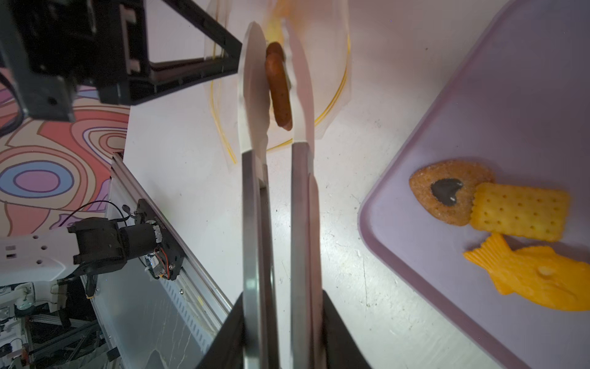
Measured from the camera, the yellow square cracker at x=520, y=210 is 14.8 cm away.
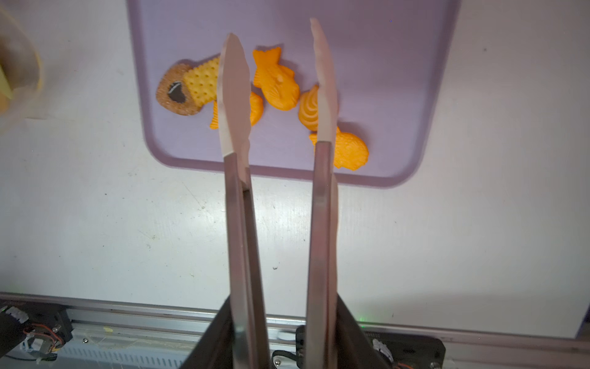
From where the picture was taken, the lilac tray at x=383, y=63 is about 20.7 cm away.
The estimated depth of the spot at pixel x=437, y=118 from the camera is 21.4 cm.
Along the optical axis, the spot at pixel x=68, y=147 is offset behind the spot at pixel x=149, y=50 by 4.6 cm.
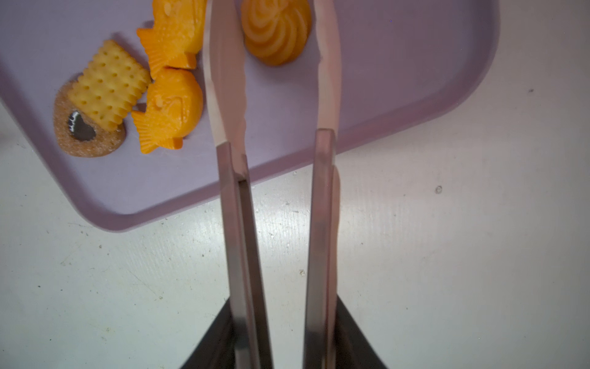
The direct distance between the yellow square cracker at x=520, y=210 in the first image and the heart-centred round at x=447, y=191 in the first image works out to 4.3 cm.
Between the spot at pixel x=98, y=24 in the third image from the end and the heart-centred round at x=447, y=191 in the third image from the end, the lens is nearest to the spot at pixel x=98, y=24 in the third image from the end.
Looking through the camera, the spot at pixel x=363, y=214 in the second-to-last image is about 25.1 cm away.
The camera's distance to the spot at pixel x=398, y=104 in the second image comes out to 21.5 cm.
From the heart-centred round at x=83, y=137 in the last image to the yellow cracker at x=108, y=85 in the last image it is 4.9 cm.
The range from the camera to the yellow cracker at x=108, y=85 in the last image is 14.3 cm.
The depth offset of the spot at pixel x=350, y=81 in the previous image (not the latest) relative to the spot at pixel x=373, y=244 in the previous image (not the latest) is -4.4 cm.
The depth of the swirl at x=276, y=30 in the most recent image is 12.0 cm.
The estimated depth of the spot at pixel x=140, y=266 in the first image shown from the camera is 51.5 cm.
